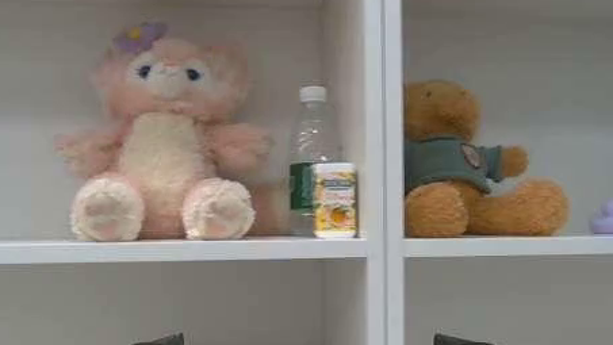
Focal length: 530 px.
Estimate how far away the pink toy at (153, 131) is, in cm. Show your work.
True size: about 20.8 cm
Endpoints: (83, 132), (262, 130)
Size in pixels = sqrt((262 - 83)^2 + (132 - 130)^2) = 179 px
Distance = focal length * true size / size in pixels = 530 * 20.8 / 179 = 61.6 cm
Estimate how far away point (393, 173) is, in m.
0.534
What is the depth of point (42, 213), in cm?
72.2
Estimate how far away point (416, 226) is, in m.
0.562
